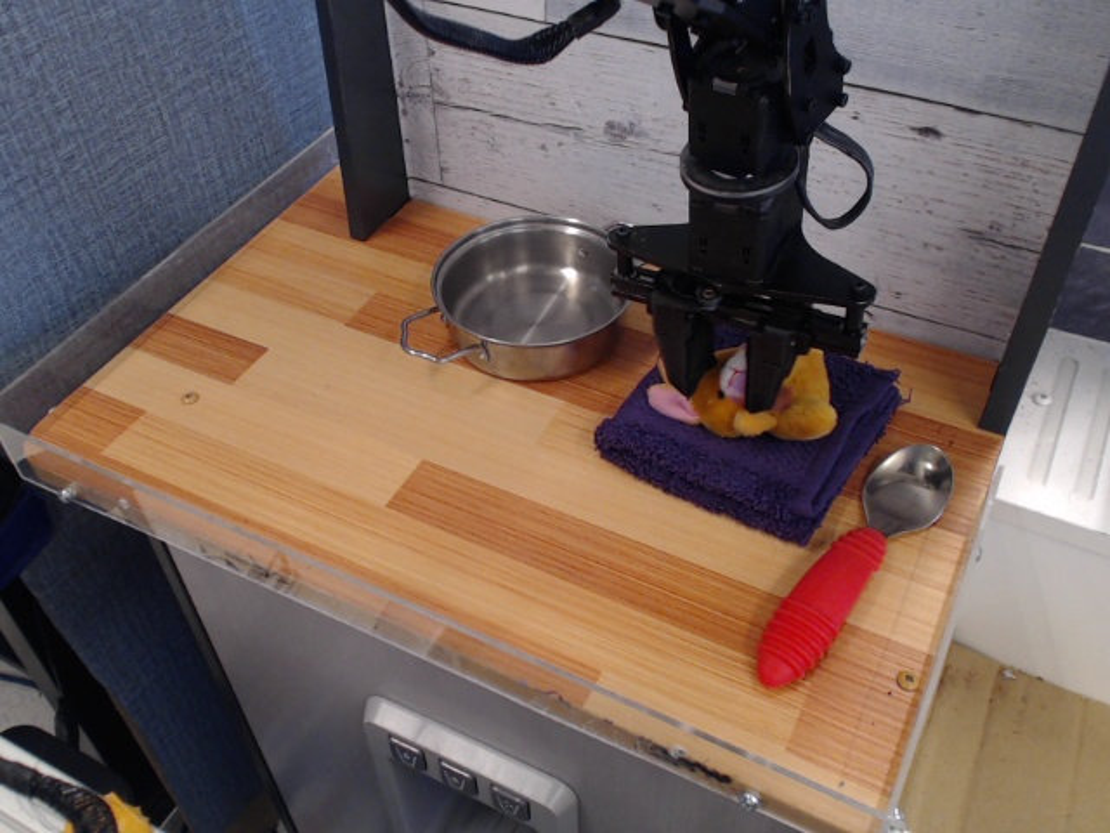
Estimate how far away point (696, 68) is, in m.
0.336
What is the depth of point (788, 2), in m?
0.297
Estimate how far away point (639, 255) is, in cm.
40.2
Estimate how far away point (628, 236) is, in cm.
40.8
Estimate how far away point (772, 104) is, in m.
0.329
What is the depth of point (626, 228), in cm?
41.2
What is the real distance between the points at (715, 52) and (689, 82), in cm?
1.5
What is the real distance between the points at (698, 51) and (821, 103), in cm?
4.4
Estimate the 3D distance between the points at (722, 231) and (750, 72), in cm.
5.8
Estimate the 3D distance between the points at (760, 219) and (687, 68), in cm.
5.5
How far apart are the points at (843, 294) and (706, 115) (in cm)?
8.3
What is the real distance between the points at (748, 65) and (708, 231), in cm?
6.0
